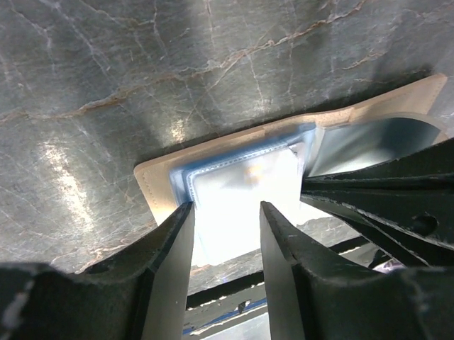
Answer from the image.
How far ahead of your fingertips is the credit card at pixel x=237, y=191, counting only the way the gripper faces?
Approximately 0.007 metres
